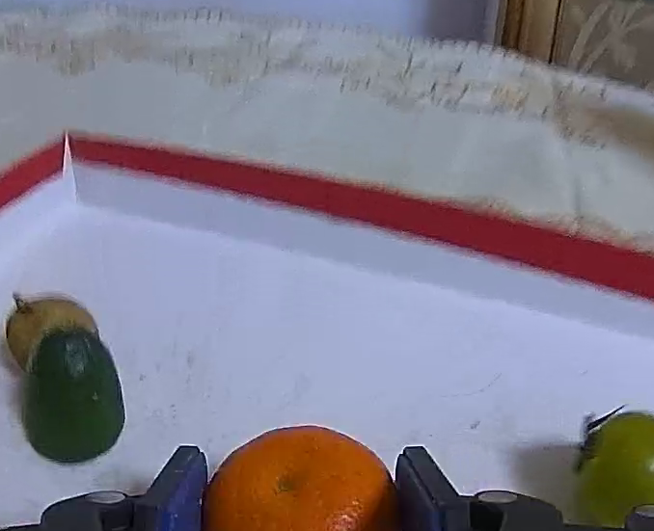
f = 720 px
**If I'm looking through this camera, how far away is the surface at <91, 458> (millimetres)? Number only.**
189

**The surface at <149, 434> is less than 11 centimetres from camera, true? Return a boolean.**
False

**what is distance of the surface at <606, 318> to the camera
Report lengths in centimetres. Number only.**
25.4

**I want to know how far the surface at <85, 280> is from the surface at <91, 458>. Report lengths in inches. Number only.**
3.6

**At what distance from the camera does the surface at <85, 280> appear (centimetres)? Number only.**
26.4

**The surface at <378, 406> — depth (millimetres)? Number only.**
218

